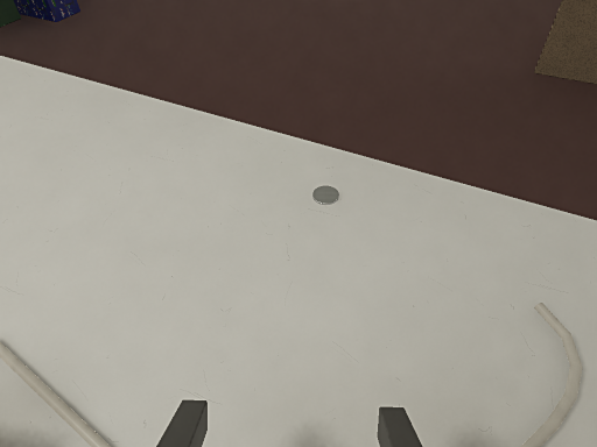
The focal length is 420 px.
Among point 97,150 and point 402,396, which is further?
point 97,150

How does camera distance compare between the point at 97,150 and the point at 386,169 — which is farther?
the point at 97,150

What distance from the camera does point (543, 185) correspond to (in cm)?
127.1

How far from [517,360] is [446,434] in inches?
2.48

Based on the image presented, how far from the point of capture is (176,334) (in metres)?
0.257

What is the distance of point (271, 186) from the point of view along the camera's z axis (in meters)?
0.349

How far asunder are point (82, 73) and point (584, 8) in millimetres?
2023

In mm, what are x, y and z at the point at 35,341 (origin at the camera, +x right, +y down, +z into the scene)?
(-159, 72, 256)

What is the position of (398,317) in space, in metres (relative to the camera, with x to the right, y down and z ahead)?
(0.062, 0.058, 0.261)

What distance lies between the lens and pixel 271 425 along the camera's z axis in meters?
0.219

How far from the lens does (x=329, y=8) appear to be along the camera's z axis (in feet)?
7.624

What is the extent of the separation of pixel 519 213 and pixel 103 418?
0.308 meters

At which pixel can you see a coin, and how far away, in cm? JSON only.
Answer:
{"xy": [325, 194], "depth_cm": 33.7}

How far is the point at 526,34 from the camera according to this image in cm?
202.2

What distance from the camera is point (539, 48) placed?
6.281ft

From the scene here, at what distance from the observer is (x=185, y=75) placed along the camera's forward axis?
5.995 ft

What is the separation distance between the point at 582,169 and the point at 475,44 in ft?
3.024
